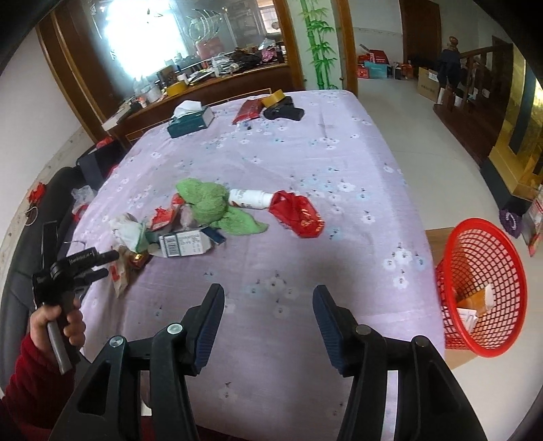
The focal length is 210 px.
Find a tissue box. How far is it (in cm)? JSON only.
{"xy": [195, 121], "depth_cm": 56.4}
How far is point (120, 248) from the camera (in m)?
0.312
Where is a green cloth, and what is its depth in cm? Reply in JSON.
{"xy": [208, 198], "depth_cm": 30.3}
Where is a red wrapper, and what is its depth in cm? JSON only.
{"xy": [295, 212], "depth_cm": 28.7}
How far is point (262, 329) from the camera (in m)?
0.232
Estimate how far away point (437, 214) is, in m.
1.038
